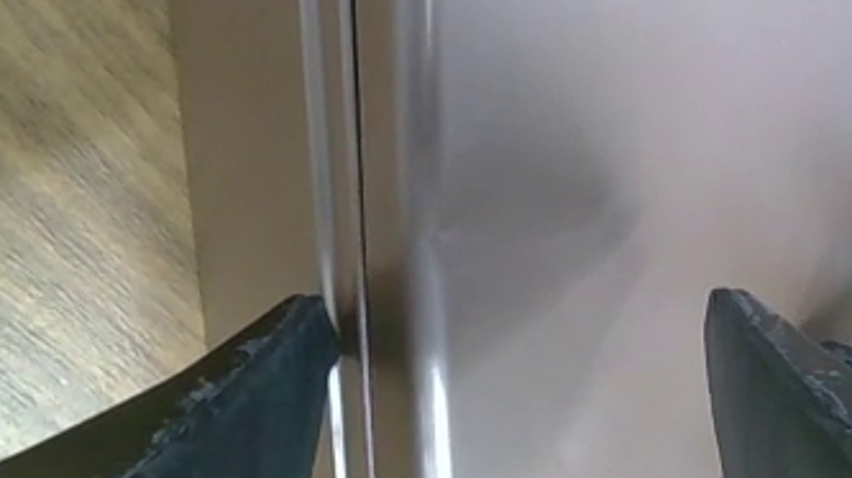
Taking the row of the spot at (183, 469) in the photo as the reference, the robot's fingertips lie above it.
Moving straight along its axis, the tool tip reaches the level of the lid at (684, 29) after 40 mm.
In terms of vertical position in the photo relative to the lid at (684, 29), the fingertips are further down.
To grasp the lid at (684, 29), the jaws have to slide right.
